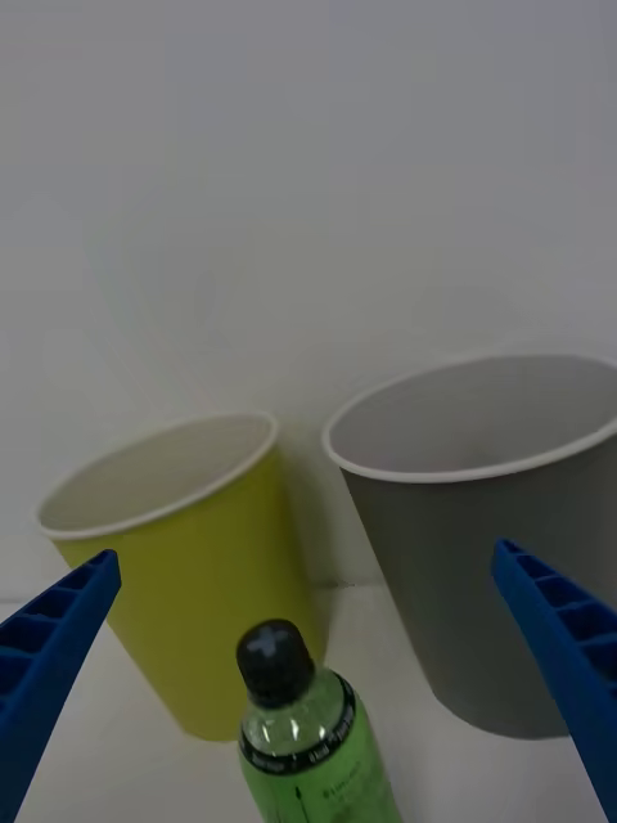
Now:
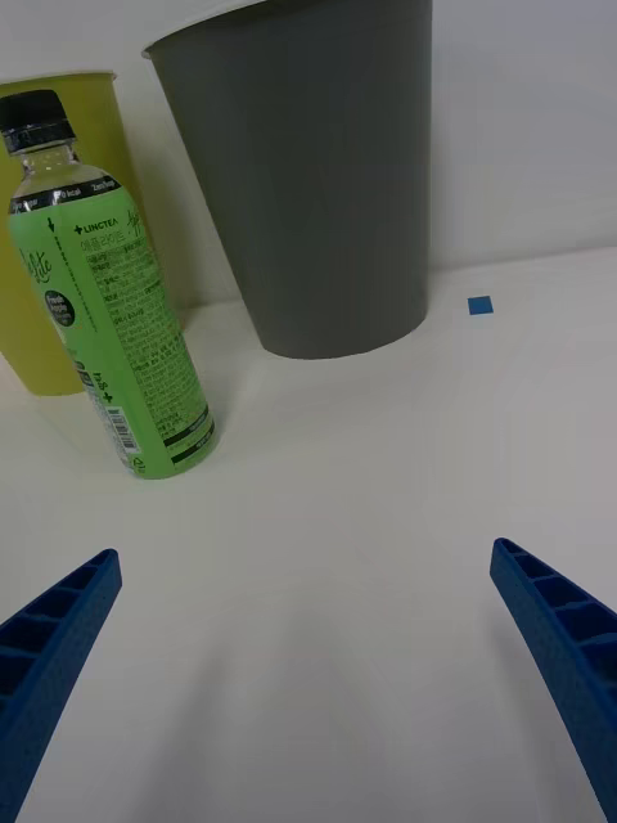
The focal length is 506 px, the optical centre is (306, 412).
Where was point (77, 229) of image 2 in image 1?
[325, 794]
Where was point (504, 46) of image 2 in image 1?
out of view
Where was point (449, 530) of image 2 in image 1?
out of view
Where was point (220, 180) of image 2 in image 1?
[407, 574]
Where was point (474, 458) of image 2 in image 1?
out of view
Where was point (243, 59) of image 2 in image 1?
[455, 509]
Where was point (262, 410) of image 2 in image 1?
out of view
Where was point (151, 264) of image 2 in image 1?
[380, 770]
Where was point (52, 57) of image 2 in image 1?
[209, 385]
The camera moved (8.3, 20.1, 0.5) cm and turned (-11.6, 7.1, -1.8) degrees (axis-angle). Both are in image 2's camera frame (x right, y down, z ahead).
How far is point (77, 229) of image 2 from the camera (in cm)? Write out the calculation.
In image 1: (325, 794)
Lens distortion: small
Without the rotation = (325, 794) rotated by (11.6, -7.1, 1.8) degrees = (254, 653)
Shift in y = 653 - 229 = 424 px
Pixels from centre = 653 - 412 = 241 px
Depth = (focal length * move down - pixels from centre * move ahead) / shift = (506 * 20.1 - 241 * 0.5) / 424 = (10170.6 - 120.5) / 424 = 10050.1 / 424 = 23.7 cm
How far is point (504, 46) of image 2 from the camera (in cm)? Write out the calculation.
In image 1: out of view, so can't triangulate
Estimated depth ≈ 40.9 cm
